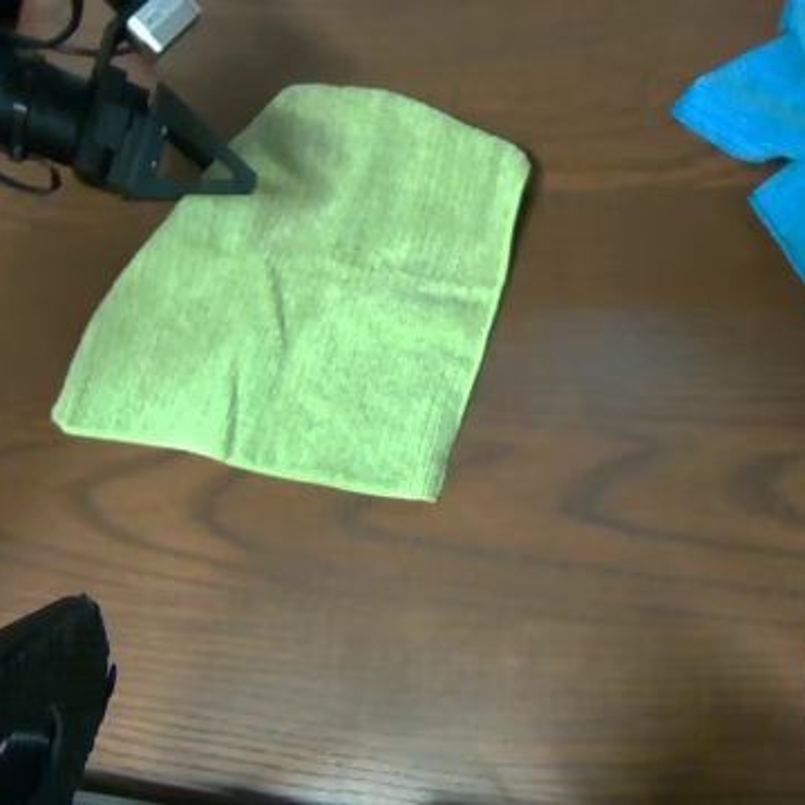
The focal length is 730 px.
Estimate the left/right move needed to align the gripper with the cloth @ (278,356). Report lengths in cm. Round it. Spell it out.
Left: twelve centimetres.
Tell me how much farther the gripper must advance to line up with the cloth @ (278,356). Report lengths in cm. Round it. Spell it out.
Thirty-eight centimetres.
